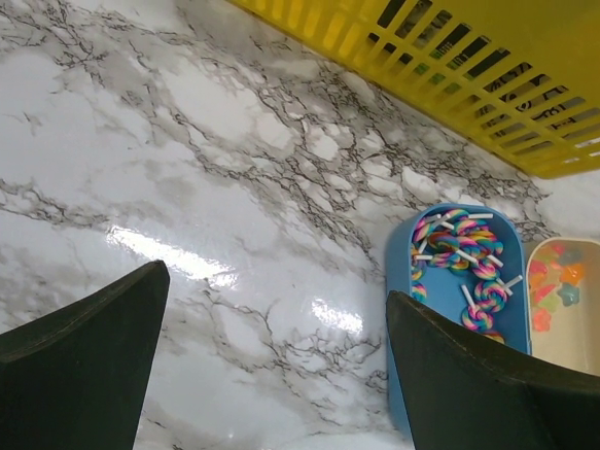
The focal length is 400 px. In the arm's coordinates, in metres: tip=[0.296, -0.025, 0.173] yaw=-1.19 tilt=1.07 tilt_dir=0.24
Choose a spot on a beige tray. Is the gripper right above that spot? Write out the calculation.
Beige tray: pixel (578, 340)
Going straight down, the gripper lands at: (229, 314)
Error right in the image ≈ 0.314 m
Error up in the image ≈ -0.023 m
Image right, in the arm's axes = (cos(yaw), sin(yaw)) = (cos(-1.19), sin(-1.19)) = (0.372, -0.928)
Image up, in the arm's axes = (-sin(yaw), cos(yaw)) = (0.928, 0.372)
Move = error right × image right + error up × image up = 0.314 × (0.372, -0.928) + (-0.023) × (0.928, 0.372) = (0.095, -0.300) m
Goal = tip + move = (0.296, -0.025) + (0.095, -0.300) = (0.391, -0.325) m
Length of the move = √(0.095² + (-0.300)²) = 0.315 m
Lined up (within 0.02 m)? 0.315 ≥ 0.02, so no
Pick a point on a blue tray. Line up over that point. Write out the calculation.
Blue tray: pixel (446, 299)
Going straight down, the gripper lands at: (229, 314)
Error right in the image ≈ 0.179 m
Error up in the image ≈ 0.014 m
Image right, in the arm's axes = (cos(yaw), sin(yaw)) = (cos(-1.19), sin(-1.19)) = (0.372, -0.928)
Image up, in the arm's axes = (-sin(yaw), cos(yaw)) = (0.928, 0.372)
Move = error right × image right + error up × image up = 0.179 × (0.372, -0.928) + 0.014 × (0.928, 0.372) = (0.080, -0.161) m
Goal = tip + move = (0.296, -0.025) + (0.080, -0.161) = (0.376, -0.186) m
Length of the move = √(0.080² + (-0.161)²) = 0.180 m
Lined up already (within 0.02 m)? 0.180 ≥ 0.02, so no
